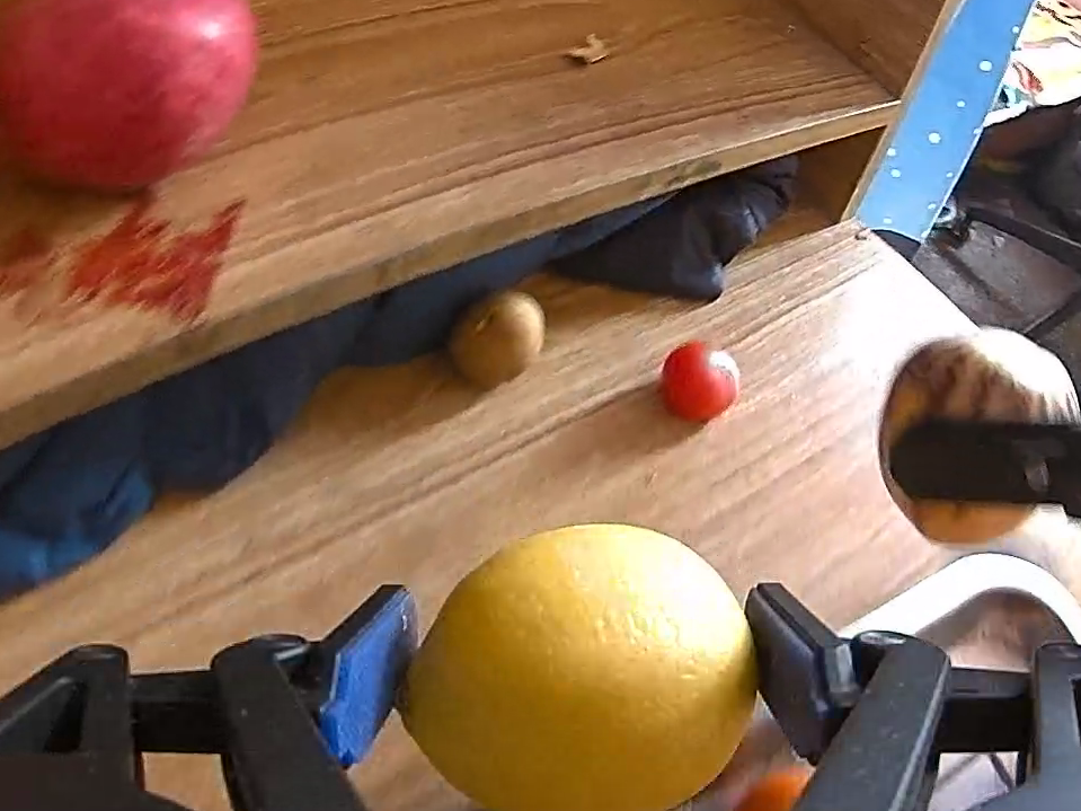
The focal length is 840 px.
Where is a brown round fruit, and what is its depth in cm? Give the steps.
Position in the image: (494, 343)
Endpoints: (453, 363), (543, 315)
Span in pixels = √((543 − 453)² + (363 − 315)²) = 102 px
Physical span ≈ 3.1 cm
Distance = focal length × physical span ÷ span in pixels = 840 × 3.1 ÷ 102 = 25.5 cm
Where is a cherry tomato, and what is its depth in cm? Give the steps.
Position in the image: (700, 378)
Endpoints: (700, 342), (700, 421)
Span in pixels = 421 − 342 = 79 px
Physical span ≈ 2.5 cm
Distance = focal length × physical span ÷ span in pixels = 840 × 2.5 ÷ 79 = 26.6 cm
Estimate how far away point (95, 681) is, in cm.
8.0
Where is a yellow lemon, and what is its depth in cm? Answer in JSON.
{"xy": [582, 679], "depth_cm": 11.2}
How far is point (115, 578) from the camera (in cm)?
19.6
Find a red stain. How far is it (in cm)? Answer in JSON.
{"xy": [156, 266], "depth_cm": 17.8}
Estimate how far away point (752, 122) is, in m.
0.265
